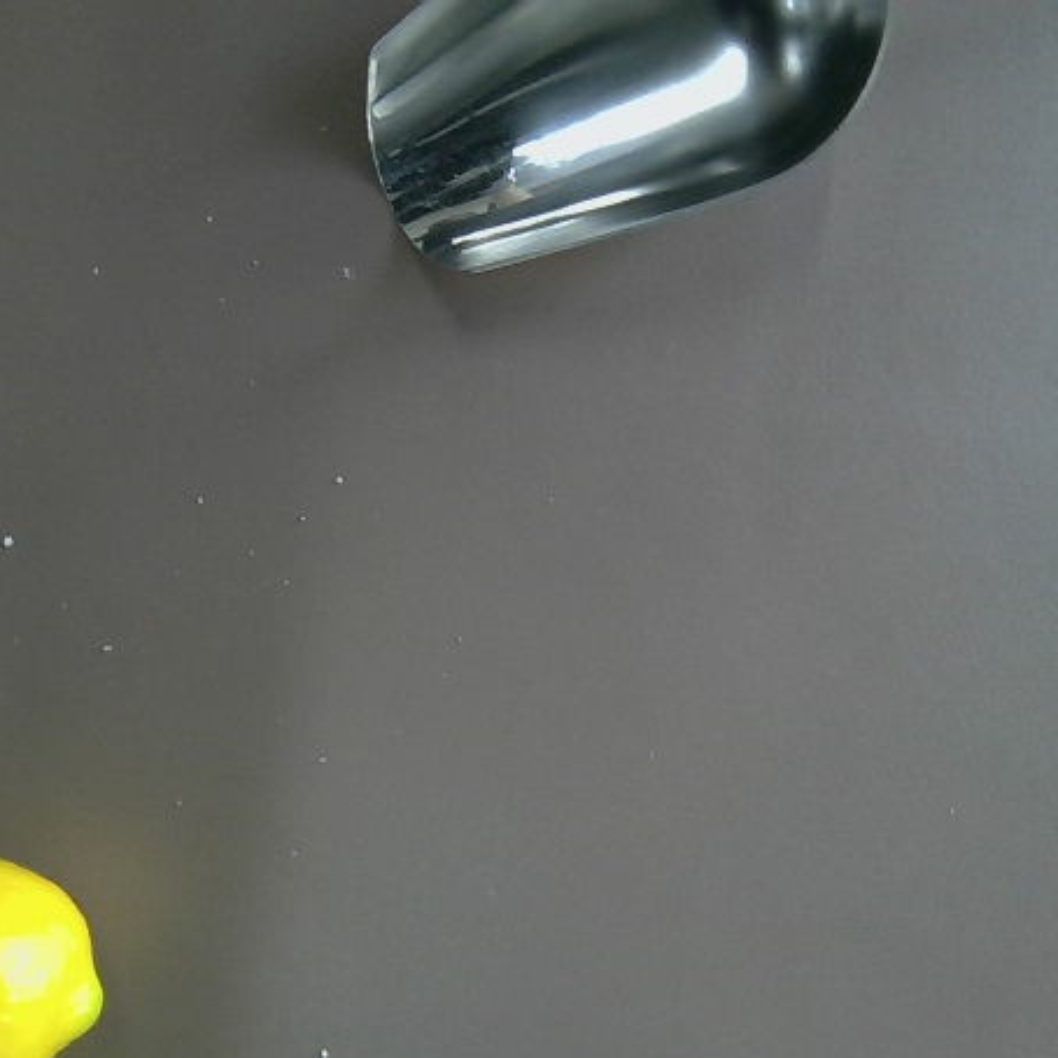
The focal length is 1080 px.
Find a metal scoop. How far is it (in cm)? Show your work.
Position in the image: (609, 103)
Opposite edges: (367, 136), (830, 136)
Apparent size = 830 - 367 = 463 px
Physical size ≈ 13.2 cm
Depth = focal length · physical size / apparent size = 1080 · 13.2 / 463 = 30.8 cm
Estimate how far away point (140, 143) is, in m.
0.326
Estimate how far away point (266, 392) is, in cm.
33.1
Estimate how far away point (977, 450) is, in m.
0.336
